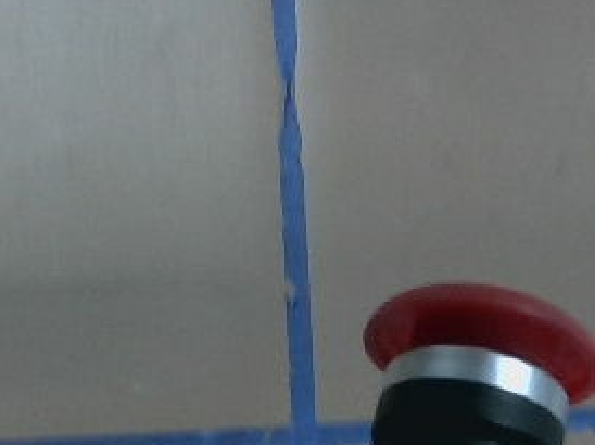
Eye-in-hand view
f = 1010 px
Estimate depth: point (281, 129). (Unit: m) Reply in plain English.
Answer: The camera is 0.429 m from point (281, 129).
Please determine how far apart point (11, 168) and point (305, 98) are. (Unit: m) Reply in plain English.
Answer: 0.125 m
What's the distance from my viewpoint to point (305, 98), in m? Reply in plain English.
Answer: 0.432 m.
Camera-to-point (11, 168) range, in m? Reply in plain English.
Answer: Point (11, 168) sits about 0.425 m away.
